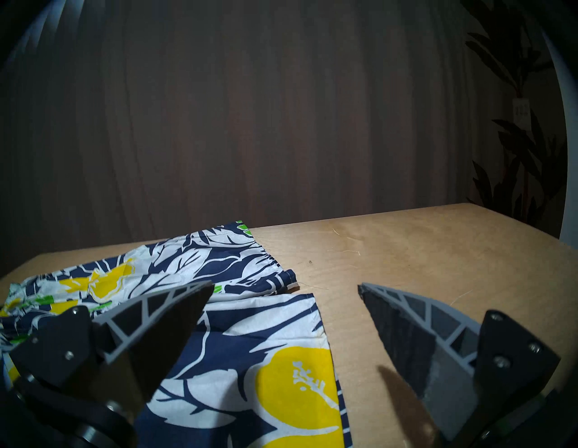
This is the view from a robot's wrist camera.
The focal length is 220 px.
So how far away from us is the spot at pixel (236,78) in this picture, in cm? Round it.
85 cm
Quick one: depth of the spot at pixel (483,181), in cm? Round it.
82 cm
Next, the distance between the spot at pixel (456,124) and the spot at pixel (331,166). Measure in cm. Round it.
61 cm
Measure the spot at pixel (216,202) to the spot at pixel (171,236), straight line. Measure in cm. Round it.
29 cm
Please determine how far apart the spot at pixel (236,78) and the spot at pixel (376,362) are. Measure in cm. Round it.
103 cm
